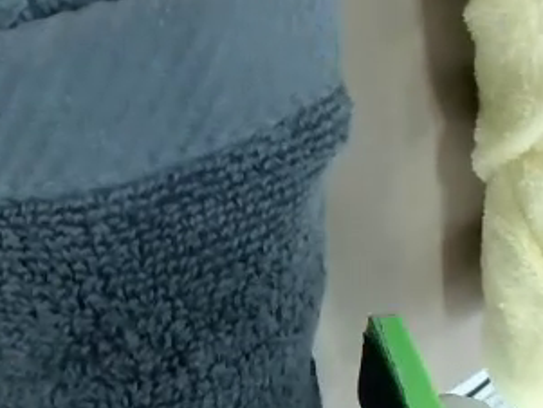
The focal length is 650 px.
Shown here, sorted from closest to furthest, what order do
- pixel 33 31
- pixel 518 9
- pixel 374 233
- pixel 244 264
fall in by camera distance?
pixel 33 31
pixel 244 264
pixel 518 9
pixel 374 233

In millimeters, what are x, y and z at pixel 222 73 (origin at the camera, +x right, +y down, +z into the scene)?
(-6, -15, 75)

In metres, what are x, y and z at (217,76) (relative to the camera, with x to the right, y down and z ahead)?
(-0.006, -0.015, 0.075)

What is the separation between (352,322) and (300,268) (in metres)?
0.13

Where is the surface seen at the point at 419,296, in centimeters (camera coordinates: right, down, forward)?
(5.4, 3.4, 23.4)

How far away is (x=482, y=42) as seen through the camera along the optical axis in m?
0.17

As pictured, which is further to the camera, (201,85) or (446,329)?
(446,329)

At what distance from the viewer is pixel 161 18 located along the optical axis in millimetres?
69

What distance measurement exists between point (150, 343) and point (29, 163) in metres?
0.03

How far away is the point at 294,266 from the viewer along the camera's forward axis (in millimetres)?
93

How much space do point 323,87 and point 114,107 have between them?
0.03 m

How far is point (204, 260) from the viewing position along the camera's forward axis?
82 mm

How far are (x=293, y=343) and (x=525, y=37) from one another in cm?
9.6

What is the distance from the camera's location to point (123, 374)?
86mm

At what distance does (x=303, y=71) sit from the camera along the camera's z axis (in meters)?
0.08

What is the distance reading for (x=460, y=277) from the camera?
24.1cm

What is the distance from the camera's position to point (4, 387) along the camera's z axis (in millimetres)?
87

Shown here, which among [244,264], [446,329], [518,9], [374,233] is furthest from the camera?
[446,329]

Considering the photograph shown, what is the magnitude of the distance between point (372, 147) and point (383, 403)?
0.09m

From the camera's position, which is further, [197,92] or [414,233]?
[414,233]

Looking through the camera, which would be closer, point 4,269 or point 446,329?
point 4,269

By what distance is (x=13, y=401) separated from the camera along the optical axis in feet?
0.29

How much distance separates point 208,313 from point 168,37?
0.04 meters
